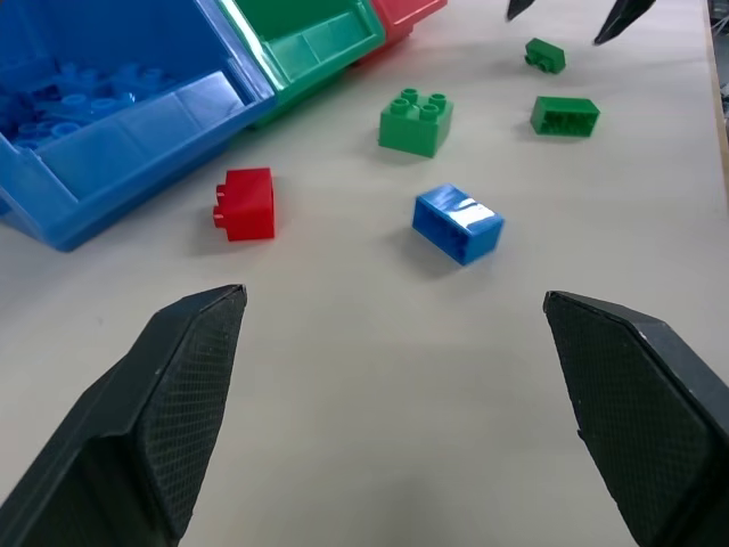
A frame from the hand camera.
left or right: which way does the red block seen at x=244, y=210 go to reach the small green block seen at x=416, y=120? Return JSON. Answer: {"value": "right"}
is the red block seen at x=244, y=210 more than 0.05 metres across
Return JSON. Answer: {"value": false}
Down or up in the picture: which way must the small green block seen at x=416, y=120 go to end up at the red block seen at x=244, y=210? Return JSON. Answer: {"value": "down"}
